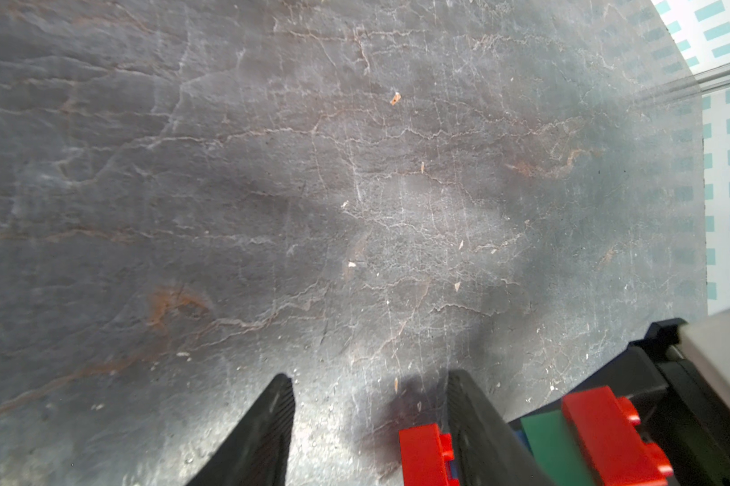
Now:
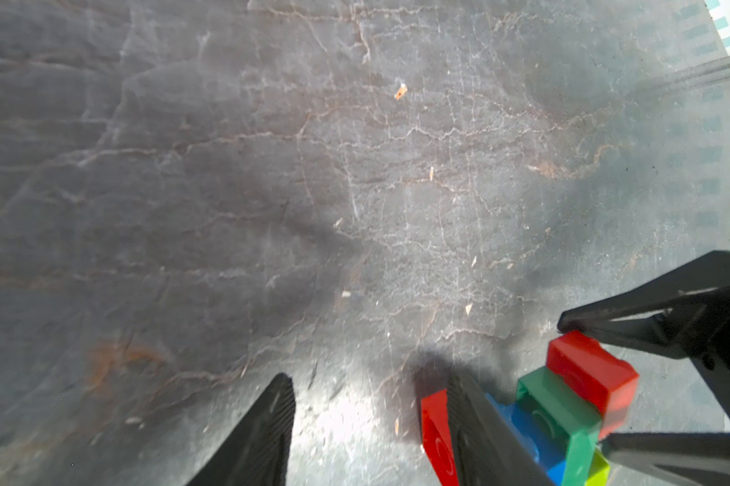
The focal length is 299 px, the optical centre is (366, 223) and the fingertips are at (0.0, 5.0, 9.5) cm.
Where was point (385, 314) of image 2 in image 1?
[385, 284]
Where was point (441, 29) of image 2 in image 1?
[428, 48]
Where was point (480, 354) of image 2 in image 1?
[468, 327]
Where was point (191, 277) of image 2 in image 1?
[228, 241]
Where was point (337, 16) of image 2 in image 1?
[343, 37]
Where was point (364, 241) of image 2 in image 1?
[366, 221]
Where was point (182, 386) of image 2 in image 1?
[221, 329]
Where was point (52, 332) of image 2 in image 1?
[125, 276]
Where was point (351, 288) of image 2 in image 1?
[356, 259]
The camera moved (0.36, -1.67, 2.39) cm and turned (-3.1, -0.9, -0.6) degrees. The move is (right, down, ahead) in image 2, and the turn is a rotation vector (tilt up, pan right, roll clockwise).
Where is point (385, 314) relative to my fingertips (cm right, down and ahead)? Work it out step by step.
Match in image 1: (385, 284)
Lens distortion: small
Without the rotation = (385, 284) rotated by (3.1, 0.9, 0.6) degrees = (389, 268)
Shift in y = 268 - 314 = -46 px
Pixels from centre = 268 - 223 = 45 px
Depth = (focal length * move down - pixels from centre * move ahead) / shift = (299 * (-1.67) - 45 * 2.39) / (-46) = (-499.33 - 107.55) / (-46) = -606.88 / (-46) = 13.2 cm
Right of the camera ≈ 0.8 cm
Down from the camera ≈ 3.8 cm
From the fingertips = (right, down, depth) - fingertips = (0.8, 3.8, 13.2) - (0.0, 5.0, 9.5) = (0.8, -1.2, 3.7) cm
Between the fingers? no
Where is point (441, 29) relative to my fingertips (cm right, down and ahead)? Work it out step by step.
Match in image 1: (428, 48)
Lens distortion: small
Without the rotation = (428, 48) rotated by (3.1, 0.9, 0.6) degrees = (437, 26)
Shift in x = 437 - 441 = -4 px, too small to triangulate
Depth ≈ 15.5 cm
Right of the camera ≈ 3.9 cm
Down from the camera ≈ -9.4 cm
From the fingertips = (right, down, depth) - fingertips = (3.9, -9.4, 15.5) - (0.0, 5.0, 9.5) = (3.9, -14.4, 6.0) cm
Between the fingers? no
